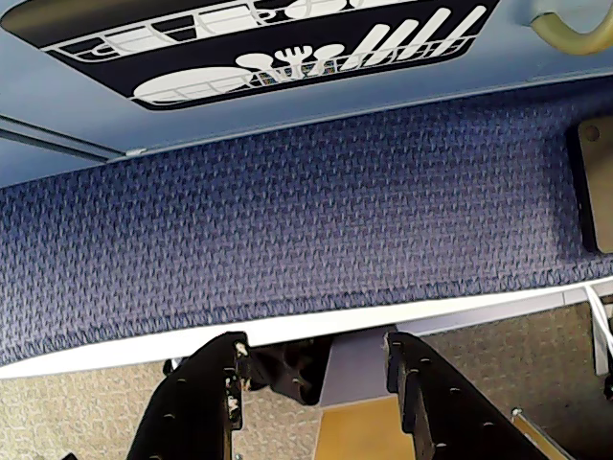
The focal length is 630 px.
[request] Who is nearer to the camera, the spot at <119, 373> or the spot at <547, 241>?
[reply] The closer one is the spot at <547, 241>.
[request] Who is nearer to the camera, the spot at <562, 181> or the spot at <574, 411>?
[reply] The closer one is the spot at <562, 181>.
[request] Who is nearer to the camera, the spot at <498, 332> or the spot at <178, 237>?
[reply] The closer one is the spot at <178, 237>.
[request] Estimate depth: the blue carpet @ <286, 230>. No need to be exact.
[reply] Approximately 0.27 metres.
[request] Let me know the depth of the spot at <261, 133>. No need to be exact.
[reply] It's 0.26 metres away.
